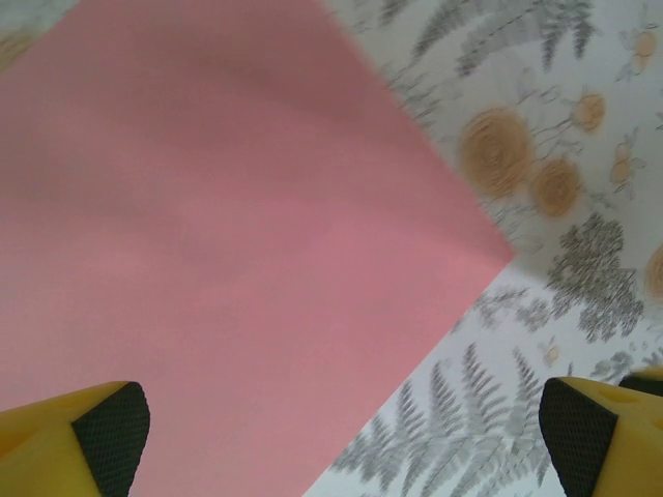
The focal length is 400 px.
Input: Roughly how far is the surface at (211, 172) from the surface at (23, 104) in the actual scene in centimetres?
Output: Roughly 5.9 centimeters.
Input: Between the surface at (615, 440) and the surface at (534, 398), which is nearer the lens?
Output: The surface at (615, 440).
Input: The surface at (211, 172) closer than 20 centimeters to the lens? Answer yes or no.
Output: Yes.
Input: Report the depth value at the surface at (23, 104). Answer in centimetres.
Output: Roughly 12.5 centimeters.
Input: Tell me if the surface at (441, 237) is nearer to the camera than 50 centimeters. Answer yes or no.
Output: Yes.
